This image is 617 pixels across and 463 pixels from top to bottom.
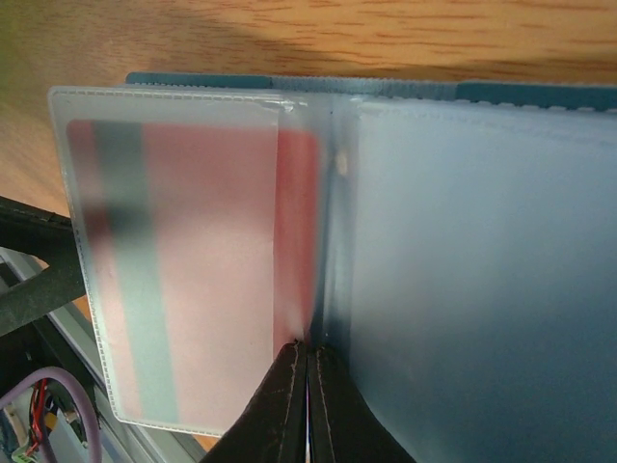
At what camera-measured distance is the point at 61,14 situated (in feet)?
0.50

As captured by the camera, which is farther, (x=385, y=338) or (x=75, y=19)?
(x=75, y=19)

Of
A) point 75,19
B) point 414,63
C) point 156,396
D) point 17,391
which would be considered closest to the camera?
point 414,63

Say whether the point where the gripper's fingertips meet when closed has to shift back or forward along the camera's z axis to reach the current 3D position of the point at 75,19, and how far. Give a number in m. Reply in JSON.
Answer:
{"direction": "forward", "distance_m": 0.051}

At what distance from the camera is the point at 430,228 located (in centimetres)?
6.4

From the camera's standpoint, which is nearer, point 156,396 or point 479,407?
point 479,407

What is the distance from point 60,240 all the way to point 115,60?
71 mm

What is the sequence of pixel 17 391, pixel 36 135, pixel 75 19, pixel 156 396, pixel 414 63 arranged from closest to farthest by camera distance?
pixel 414 63
pixel 156 396
pixel 75 19
pixel 36 135
pixel 17 391

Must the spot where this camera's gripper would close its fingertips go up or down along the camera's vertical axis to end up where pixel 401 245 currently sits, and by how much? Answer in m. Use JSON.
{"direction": "up", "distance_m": 0.031}

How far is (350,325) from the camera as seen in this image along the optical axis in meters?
0.08

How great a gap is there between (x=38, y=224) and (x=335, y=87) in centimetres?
8.5

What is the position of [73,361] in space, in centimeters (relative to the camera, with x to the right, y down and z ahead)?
(-16.2, 9.2, 26.1)

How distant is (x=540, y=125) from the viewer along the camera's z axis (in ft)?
0.17

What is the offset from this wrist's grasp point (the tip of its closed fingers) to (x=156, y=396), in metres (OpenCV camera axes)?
(-0.043, 0.014, 0.011)

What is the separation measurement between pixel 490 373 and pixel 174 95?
3.09 inches

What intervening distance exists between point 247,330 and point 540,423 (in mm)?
61

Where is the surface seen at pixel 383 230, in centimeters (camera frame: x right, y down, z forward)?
(1.4, 0.0, 7.0)

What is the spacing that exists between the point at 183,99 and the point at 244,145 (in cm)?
1.5

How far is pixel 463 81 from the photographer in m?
0.06

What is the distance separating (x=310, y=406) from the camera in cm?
6.8

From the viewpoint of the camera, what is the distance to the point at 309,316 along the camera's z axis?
0.277ft

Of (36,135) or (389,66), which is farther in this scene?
(36,135)

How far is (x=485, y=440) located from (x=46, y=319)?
32.2 centimetres

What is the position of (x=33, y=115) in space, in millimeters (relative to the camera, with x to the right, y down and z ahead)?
(-151, -63, 208)

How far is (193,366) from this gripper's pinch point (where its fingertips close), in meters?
0.03

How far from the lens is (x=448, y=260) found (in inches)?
2.52

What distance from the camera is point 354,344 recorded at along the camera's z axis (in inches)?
3.26
